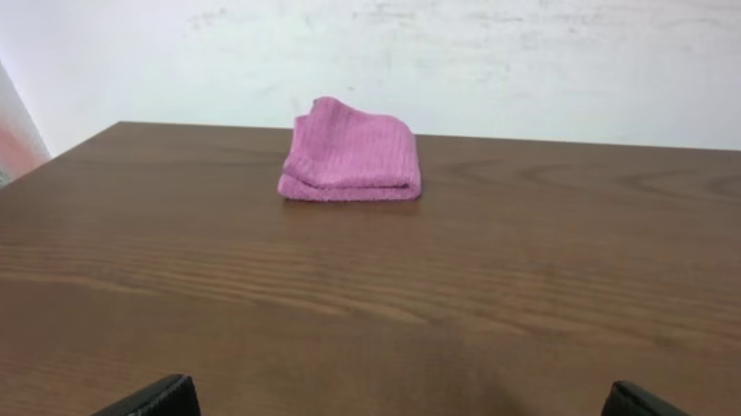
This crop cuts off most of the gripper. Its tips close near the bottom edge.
Measured from the fingertips, the purple cloth @ (352, 157) is 41.3 cm away.
